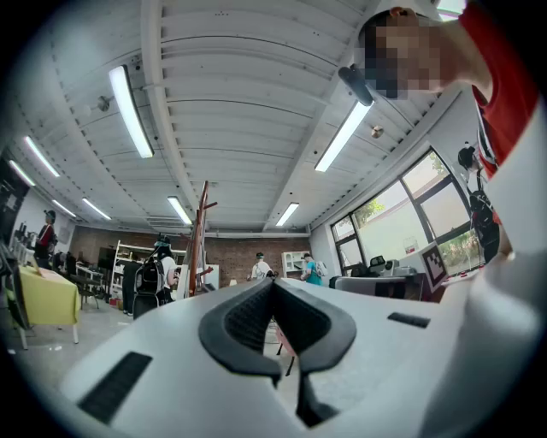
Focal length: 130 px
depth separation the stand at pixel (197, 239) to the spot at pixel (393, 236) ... 5.8 feet
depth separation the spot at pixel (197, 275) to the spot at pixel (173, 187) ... 5.9 feet
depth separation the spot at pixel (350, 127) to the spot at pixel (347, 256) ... 8.0 feet
